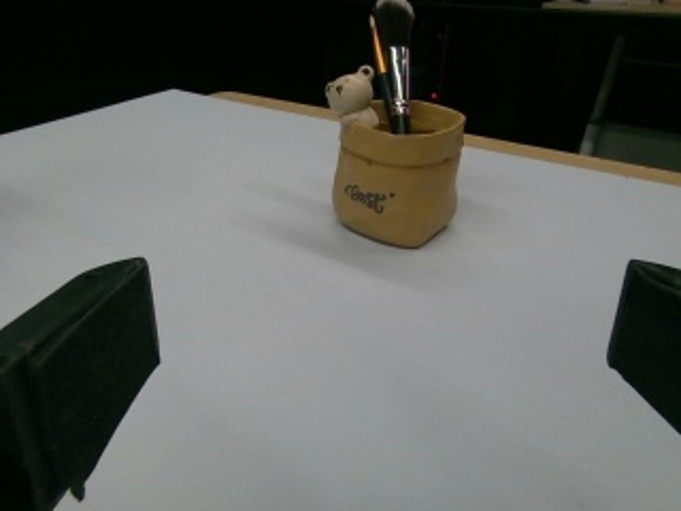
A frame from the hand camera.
Does the camera see the spot at (507, 294) from a shorter distance than the dark-bristled brush located at (394, 33)?
Yep

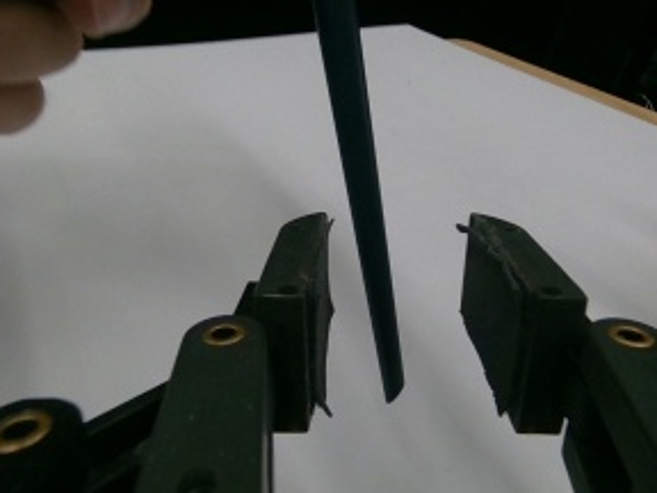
Does the camera see the spot at (639, 65) from a shorter distance than the spot at (74, 163)?
Nope

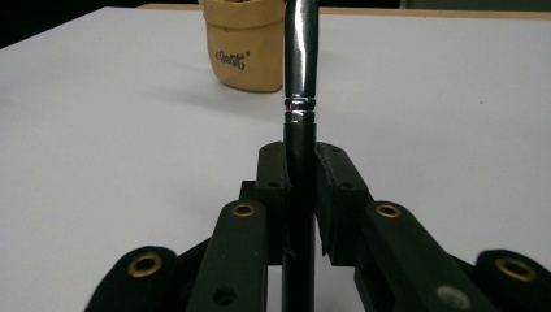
Does the camera see the spot at (373, 22) from a shorter distance than the brush located at (299, 130)?
Nope

